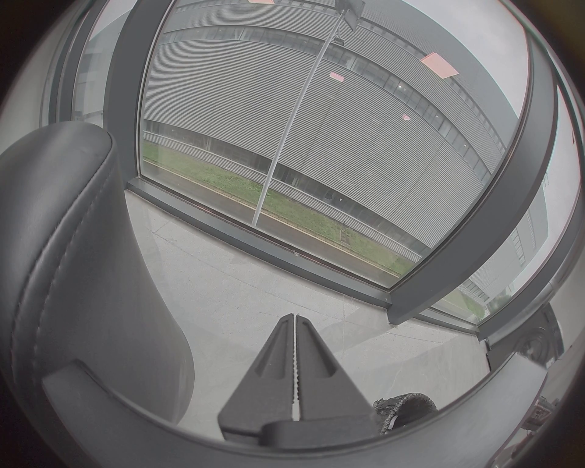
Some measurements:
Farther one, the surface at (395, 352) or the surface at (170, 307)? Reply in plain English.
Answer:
Probably the surface at (395, 352).
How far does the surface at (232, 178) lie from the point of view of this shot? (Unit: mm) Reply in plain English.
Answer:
About 527 mm from the camera.
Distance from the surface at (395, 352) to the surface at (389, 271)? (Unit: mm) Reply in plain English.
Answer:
About 366 mm apart.
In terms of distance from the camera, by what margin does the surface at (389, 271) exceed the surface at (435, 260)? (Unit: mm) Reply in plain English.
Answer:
Close to 136 mm.
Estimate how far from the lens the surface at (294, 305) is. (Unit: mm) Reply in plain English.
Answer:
511 mm.
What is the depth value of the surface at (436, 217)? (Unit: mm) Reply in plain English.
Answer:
Approximately 450 mm.
